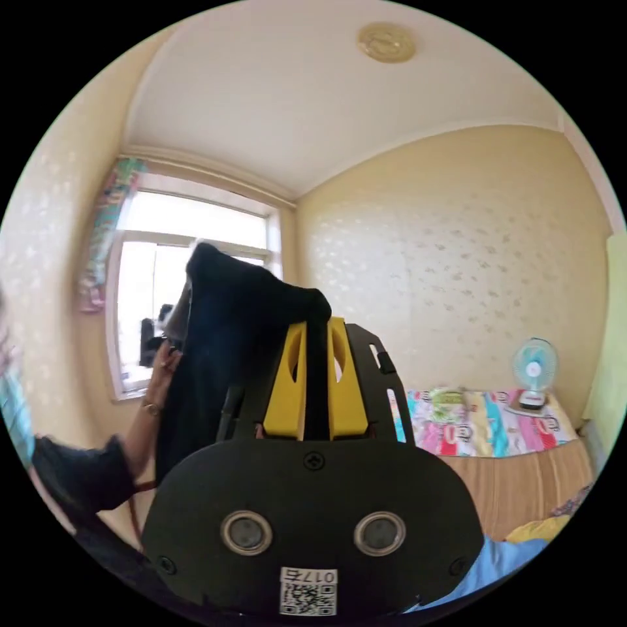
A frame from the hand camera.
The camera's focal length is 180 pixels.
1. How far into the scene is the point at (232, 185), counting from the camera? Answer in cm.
It's about 168.5 centimeters away.
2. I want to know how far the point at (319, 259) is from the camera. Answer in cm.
It's about 226.6 centimeters away.
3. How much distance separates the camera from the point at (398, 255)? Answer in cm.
The point at (398, 255) sits about 162.5 centimeters away.
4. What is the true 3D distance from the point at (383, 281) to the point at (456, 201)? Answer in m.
Close to 1.092 meters.
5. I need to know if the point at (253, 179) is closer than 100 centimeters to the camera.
No
